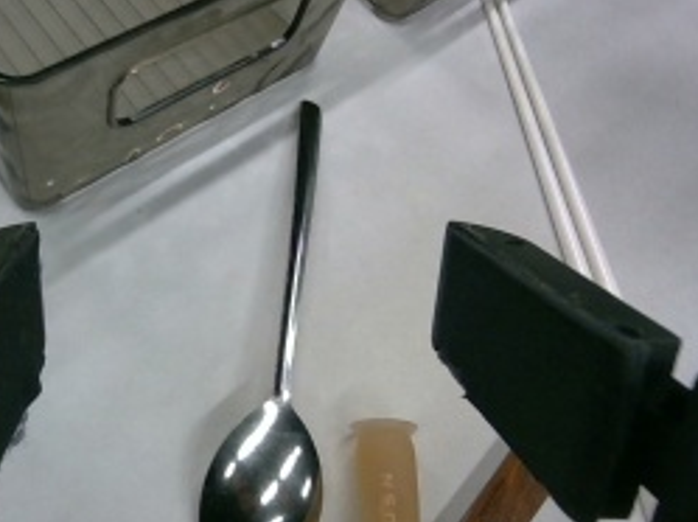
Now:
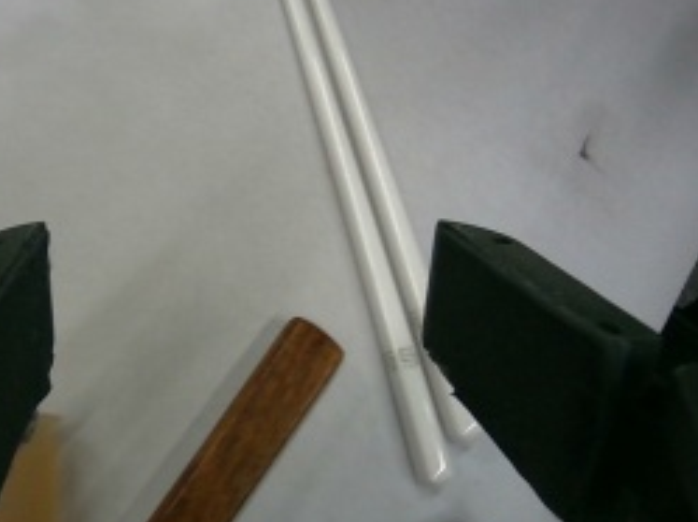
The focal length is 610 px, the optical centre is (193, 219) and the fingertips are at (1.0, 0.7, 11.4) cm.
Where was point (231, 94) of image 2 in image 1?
[500, 220]
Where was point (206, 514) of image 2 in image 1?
[513, 517]
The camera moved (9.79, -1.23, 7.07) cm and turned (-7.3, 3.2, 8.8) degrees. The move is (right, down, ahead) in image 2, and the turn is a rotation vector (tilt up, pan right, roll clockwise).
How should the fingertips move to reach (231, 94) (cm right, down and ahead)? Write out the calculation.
Same point in image 1: (500, 220)
Lens distortion: small
Corrected for the turn = (500, 220) rotated by (7.3, -3.2, -8.8) degrees = (453, 99)
Disparity in x = 453 - 231 = 222 px
Pixels from centre = 453 - 193 = 260 px
Depth = (focal length · move right - pixels from centre · move ahead) / disparity = (610 · 9.79 - 260 · 7.07) / 222 = (5971.9 - 1838.2) / 222 = 4133.7 / 222 = 18.6 cm
Right of the camera = (x - centre x) · depth / focal length = (231 - 193) · 18.6 / 610 = 1.2 cm
Down from the camera = (y - centre y) · depth / focal length = (94 - 219) · 18.6 / 610 = -3.8 cm
Offset = (right, down, depth) - fingertips = (1.2, -3.8, 18.6) - (1.0, 0.7, 11.4) = (0.2, -4.5, 7.2) cm
Would the fingertips close on that exact spot? no
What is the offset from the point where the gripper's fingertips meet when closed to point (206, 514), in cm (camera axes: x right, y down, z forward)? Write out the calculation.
Same point in image 1: (513, 517)
Lens distortion: small
Corrected for the turn = (513, 517) rotated by (7.3, -3.2, -8.8) degrees = (490, 374)
Disparity in x = 490 - 206 = 284 px
Pixels from centre = 490 - 193 = 297 px
Depth = (focal length · move right - pixels from centre · move ahead) / disparity = (610 · 9.79 - 297 · 7.07) / 284 = (5971.9 - 2099.79) / 284 = 3872.11 / 284 = 13.6 cm
Right of the camera = (x - centre x) · depth / focal length = (206 - 193) · 13.6 / 610 = 0.3 cm
Down from the camera = (y - centre y) · depth / focal length = (514 - 219) · 13.6 / 610 = 6.6 cm
Offset = (right, down, depth) - fingertips = (0.3, 6.6, 13.6) - (1.0, 0.7, 11.4) = (-0.7, 5.9, 2.2) cm
Would the fingertips close on that exact spot? no
